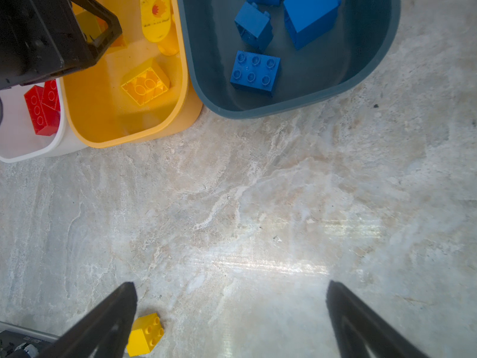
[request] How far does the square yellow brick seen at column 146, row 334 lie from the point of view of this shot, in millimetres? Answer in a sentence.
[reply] The range from the camera to the square yellow brick seen at column 146, row 334 is 270 mm.
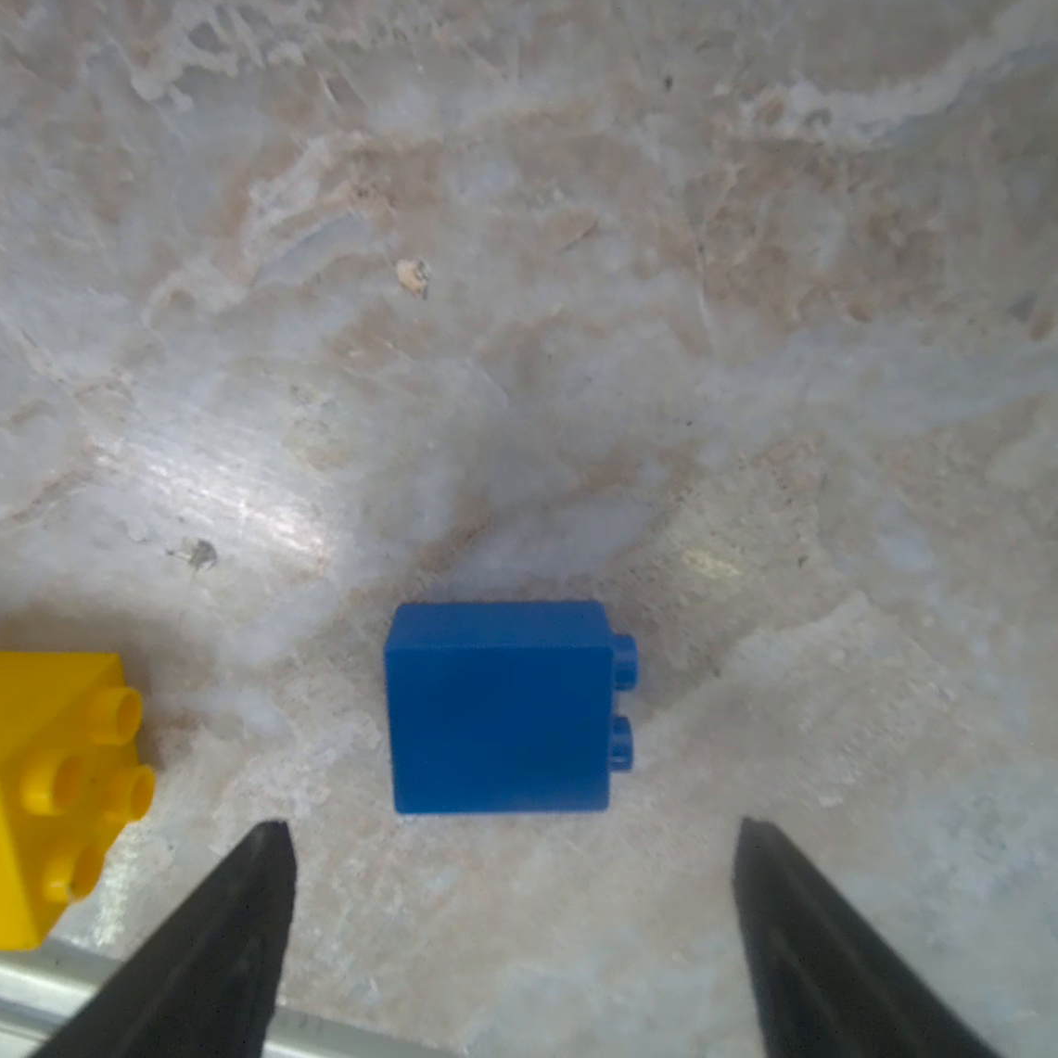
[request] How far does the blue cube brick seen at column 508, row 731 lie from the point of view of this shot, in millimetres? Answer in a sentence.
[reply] The range from the camera to the blue cube brick seen at column 508, row 731 is 105 mm.
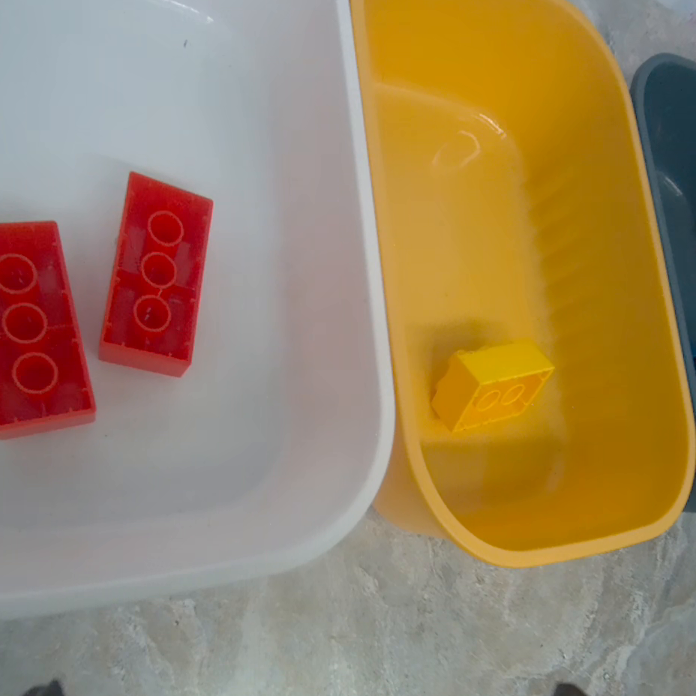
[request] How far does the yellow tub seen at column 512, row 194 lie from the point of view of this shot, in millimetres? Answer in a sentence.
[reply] The range from the camera to the yellow tub seen at column 512, row 194 is 300 mm.
